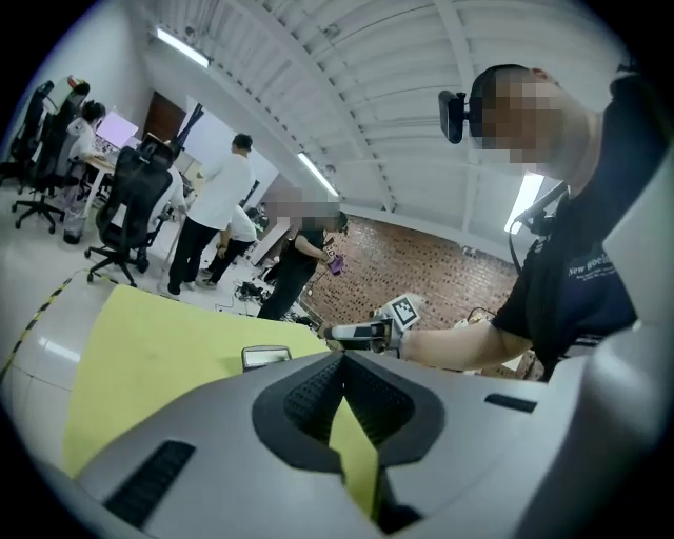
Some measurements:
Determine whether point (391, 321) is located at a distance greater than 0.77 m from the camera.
No

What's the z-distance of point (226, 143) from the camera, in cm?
376.5 cm

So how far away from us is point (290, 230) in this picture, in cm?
464.9 cm

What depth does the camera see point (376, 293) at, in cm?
275.0 cm

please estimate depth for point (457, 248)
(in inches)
88.7 in

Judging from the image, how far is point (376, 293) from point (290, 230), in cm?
331.8 cm

